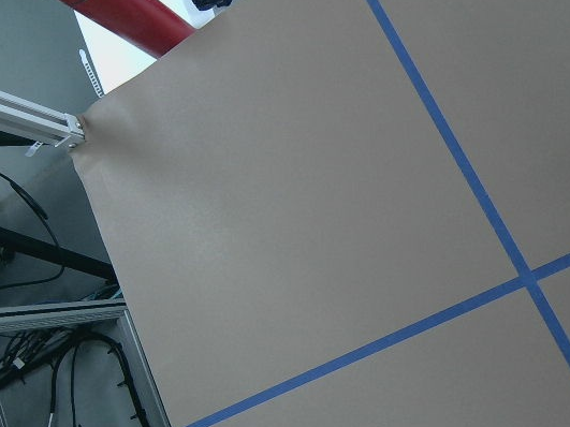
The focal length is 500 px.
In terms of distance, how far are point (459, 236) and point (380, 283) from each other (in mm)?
84

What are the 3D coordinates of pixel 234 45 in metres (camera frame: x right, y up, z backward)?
(-0.055, 0.183, -0.554)

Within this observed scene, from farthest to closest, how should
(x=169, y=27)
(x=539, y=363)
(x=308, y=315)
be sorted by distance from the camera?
(x=169, y=27), (x=308, y=315), (x=539, y=363)

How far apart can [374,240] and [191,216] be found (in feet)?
0.669

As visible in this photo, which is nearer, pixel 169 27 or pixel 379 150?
pixel 379 150

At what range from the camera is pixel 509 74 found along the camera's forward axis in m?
0.439

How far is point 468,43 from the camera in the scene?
0.456 meters

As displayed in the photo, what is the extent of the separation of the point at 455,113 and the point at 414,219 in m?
0.104

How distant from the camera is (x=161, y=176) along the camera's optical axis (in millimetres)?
570

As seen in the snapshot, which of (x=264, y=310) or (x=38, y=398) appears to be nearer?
(x=264, y=310)

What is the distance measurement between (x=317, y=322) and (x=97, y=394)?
1215 millimetres

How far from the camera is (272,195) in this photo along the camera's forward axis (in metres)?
0.517

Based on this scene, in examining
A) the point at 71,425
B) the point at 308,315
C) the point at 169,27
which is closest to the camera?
the point at 308,315

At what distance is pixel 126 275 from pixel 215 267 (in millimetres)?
115

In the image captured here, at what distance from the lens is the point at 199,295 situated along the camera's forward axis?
1.759 feet

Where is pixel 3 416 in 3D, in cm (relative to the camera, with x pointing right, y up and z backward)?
(-89.7, -65.0, -161.2)

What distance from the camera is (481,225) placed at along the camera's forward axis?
0.434 meters

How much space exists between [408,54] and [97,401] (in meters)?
1.381

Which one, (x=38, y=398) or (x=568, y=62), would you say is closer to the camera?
(x=568, y=62)

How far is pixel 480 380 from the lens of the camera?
1.378ft

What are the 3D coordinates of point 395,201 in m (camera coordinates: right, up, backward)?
(0.104, 0.012, -0.466)

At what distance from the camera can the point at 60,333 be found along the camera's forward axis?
4.919ft

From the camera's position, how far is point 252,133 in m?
0.533
